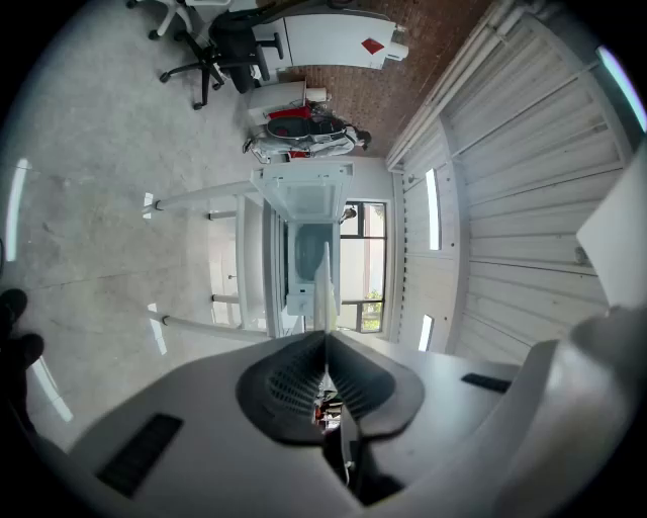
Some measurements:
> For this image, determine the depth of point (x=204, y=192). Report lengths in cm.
Looks like 52.1cm.
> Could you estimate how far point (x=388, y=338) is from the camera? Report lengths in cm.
Estimated at 327.2cm.
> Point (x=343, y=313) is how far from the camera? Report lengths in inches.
Approximately 135.4in.
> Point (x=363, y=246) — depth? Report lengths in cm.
It's roughly 340.3cm from the lens.
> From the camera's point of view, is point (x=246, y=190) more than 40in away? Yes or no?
No
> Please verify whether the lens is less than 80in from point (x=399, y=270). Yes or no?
No
